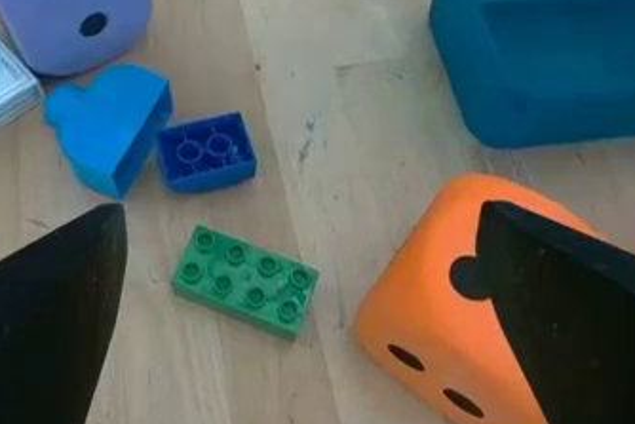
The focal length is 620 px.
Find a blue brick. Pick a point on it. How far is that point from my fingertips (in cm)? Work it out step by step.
Where the fingertips would meet: pixel (300, 227), depth ≈ 10.9 cm
Blue brick: pixel (206, 149), depth ≈ 31.9 cm
Ahead = object depth − fingertip depth = 31.9 − 10.9 = 21.0 cm
Right of the fingertips ≈ -2.8 cm
Down from the fingertips ≈ -0.5 cm
Straight-line distance = √(ahead² + right² + down²) = √(21.0² + (-2.8)² + (-0.5)²) = 21.2 cm
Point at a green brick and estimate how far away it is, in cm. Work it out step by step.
Pixel: (234, 278)
Edge pixels: (183, 258), (307, 306)
Span in pixels = √((307 − 183)² + (306 − 258)²) = 133 px
Actual span ≈ 6.2 cm
Distance from the camera = focal length × actual span ÷ span in pixels = 620 × 6.2 ÷ 133 = 28.9 cm
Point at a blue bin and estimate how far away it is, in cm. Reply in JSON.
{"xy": [628, 23], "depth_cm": 39.9}
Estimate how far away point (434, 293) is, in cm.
22.6
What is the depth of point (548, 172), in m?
0.342
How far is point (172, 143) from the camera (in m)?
0.325
